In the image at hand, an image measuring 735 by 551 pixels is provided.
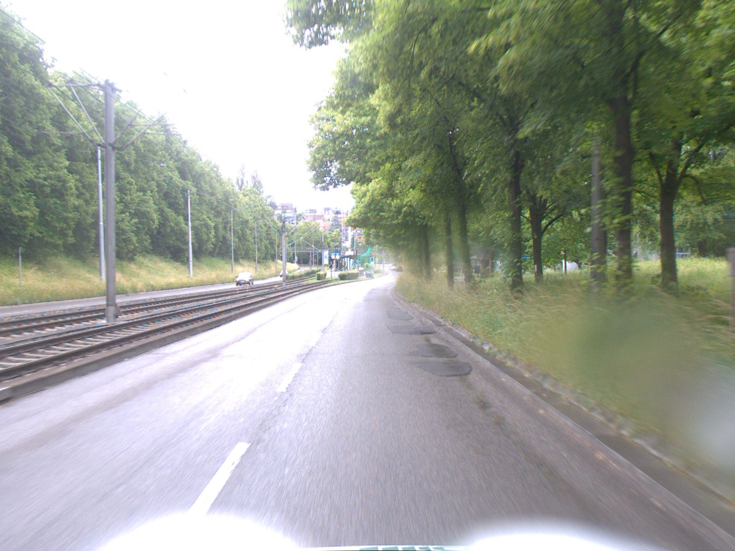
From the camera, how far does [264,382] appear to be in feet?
34.3

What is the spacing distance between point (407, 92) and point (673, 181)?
14.6 meters

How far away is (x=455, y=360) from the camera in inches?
535

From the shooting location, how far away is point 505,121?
17.0 m

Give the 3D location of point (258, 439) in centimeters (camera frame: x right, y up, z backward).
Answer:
(-103, -147, -702)

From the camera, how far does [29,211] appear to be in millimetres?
46483

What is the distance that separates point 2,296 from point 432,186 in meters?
26.6

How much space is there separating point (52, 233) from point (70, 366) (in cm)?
4165

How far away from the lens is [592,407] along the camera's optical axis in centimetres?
781

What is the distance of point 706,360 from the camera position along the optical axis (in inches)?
219

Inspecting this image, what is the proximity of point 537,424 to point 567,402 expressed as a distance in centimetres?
77

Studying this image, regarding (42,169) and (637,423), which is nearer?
(637,423)

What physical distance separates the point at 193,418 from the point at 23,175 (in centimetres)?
4261

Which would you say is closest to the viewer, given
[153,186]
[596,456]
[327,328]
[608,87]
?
[596,456]

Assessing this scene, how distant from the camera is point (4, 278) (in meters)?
42.2

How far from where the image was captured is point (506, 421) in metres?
8.08

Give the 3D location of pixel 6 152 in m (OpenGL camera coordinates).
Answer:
(-21.25, 6.89, -43.98)

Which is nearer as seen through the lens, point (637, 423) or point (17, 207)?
point (637, 423)

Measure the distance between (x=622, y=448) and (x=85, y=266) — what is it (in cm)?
5769

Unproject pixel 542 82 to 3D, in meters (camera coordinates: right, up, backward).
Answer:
(2.32, 2.43, -9.79)

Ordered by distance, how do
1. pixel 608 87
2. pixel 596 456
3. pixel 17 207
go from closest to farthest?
pixel 596 456 < pixel 608 87 < pixel 17 207

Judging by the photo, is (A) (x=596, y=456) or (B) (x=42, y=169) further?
(B) (x=42, y=169)

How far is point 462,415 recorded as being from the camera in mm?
8142
